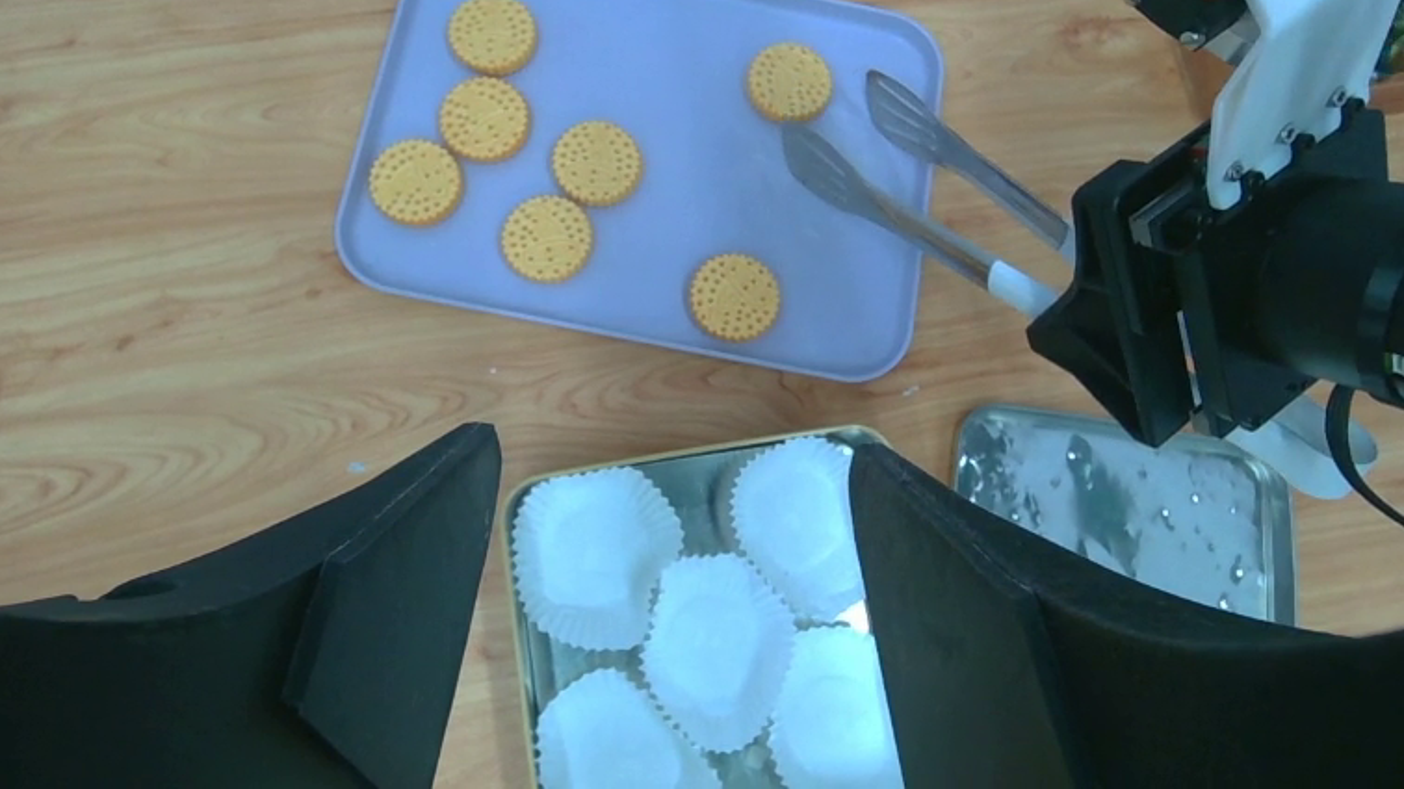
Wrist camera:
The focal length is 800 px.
**Question:** Do you know how wide the cookie at pixel [598, 162] is, in centimeters? No need to be exact. Use a full sentence.
**Answer:** The estimated width of the cookie at pixel [598, 162] is 5 centimeters.

**Question:** distance from camera to the cookie at pixel [598, 162], in centimeters? No need to be exact. Use a full sentence.
**Answer:** The camera sees the cookie at pixel [598, 162] at a depth of 43 centimeters.

**Question:** Between the pale purple tray at pixel [658, 26] and the cookie at pixel [598, 162], what's the distance, in centimeters? No need to be exact. Use a full sentence.
**Answer:** A straight line from the pale purple tray at pixel [658, 26] to the cookie at pixel [598, 162] would be 9 centimeters long.

